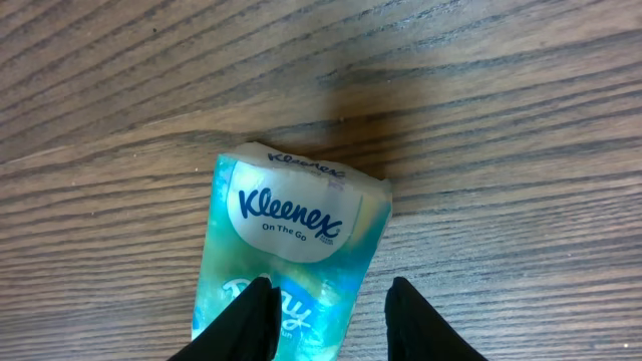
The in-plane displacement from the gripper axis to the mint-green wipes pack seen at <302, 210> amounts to 0.5 cm to the left and 2.4 cm up.
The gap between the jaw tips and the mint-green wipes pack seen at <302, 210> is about 2.6 cm.
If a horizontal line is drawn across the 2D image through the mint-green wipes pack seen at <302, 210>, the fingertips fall below it.
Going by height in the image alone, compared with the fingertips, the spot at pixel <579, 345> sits lower.
